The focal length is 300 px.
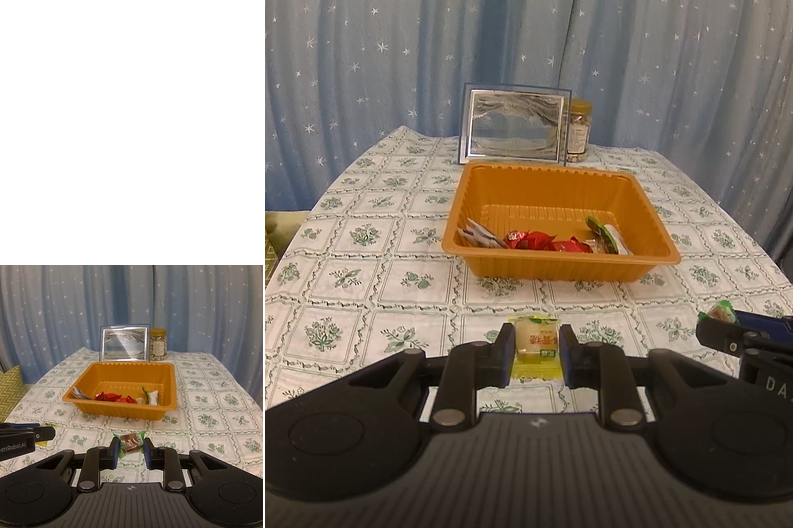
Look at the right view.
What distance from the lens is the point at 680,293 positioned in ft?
1.20

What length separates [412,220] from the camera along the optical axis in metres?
0.43

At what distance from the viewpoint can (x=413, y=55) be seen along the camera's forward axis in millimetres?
598

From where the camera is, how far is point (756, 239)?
1.13m

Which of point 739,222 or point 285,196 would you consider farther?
point 739,222

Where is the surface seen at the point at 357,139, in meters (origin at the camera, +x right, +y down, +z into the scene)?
(-0.509, -0.360, 0.733)

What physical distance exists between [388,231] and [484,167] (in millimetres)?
173

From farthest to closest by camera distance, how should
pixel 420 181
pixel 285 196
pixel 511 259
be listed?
pixel 285 196, pixel 420 181, pixel 511 259

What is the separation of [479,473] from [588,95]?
0.91 metres

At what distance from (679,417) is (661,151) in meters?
1.00

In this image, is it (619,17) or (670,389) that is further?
(619,17)

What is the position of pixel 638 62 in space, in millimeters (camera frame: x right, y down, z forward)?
(301, -559, 662)

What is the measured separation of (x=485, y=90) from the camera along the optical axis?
0.52 m

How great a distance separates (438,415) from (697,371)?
73 mm

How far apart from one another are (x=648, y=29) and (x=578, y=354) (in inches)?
34.81

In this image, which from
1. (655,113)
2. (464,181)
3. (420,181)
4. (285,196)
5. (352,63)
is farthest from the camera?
(285,196)

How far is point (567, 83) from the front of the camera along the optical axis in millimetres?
695

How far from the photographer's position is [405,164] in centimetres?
57.5

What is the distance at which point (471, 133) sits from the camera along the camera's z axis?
0.55m

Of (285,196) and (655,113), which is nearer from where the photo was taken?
(655,113)

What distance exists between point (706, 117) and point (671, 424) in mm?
1090

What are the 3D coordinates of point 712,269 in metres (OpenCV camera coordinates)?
(0.285, 0.009, 0.410)

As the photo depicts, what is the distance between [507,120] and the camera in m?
0.55
